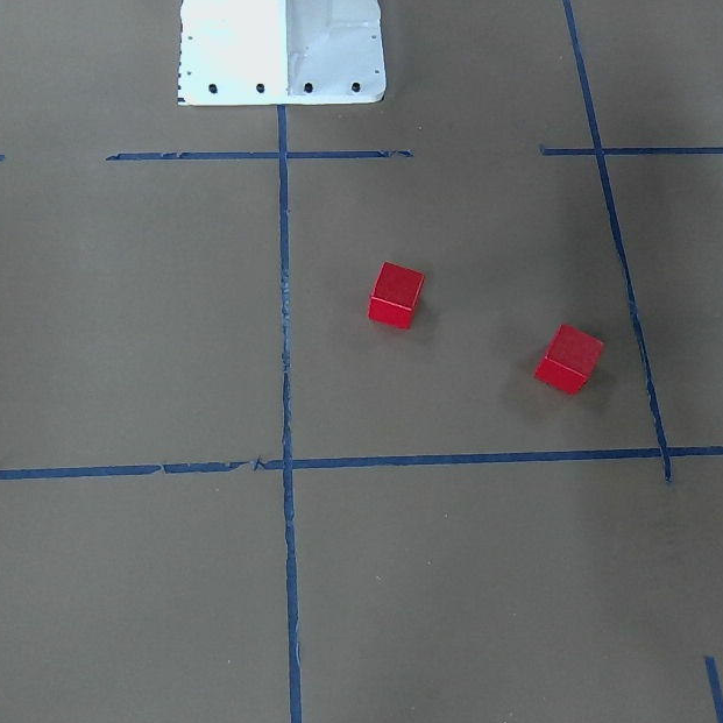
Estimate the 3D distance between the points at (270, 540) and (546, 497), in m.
0.29
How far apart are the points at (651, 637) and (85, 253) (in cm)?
72.6
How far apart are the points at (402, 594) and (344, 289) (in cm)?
34.4
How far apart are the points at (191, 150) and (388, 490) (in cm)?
48.6
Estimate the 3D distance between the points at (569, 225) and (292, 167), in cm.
34.3
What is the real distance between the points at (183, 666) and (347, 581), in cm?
17.2
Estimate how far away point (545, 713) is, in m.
0.75
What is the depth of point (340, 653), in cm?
75.7
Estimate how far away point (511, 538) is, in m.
0.81
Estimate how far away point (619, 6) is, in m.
1.12
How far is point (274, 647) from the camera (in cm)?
75.8
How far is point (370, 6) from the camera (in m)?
1.06
